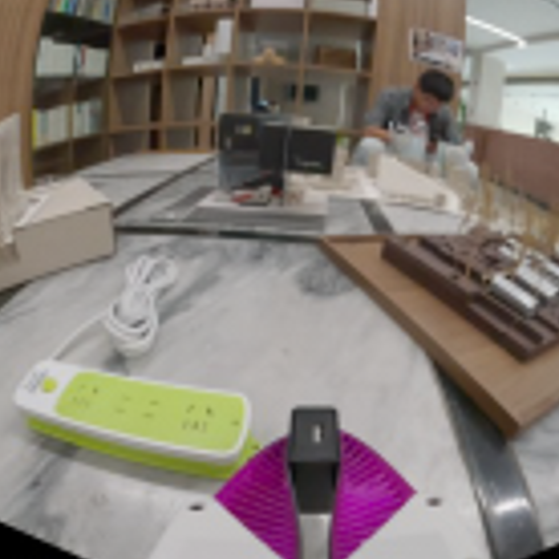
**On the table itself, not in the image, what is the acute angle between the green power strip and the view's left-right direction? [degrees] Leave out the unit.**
5

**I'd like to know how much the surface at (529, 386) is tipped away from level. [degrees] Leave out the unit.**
0

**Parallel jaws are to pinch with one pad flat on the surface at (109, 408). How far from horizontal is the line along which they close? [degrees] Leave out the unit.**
89

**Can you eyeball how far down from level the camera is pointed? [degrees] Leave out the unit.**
27

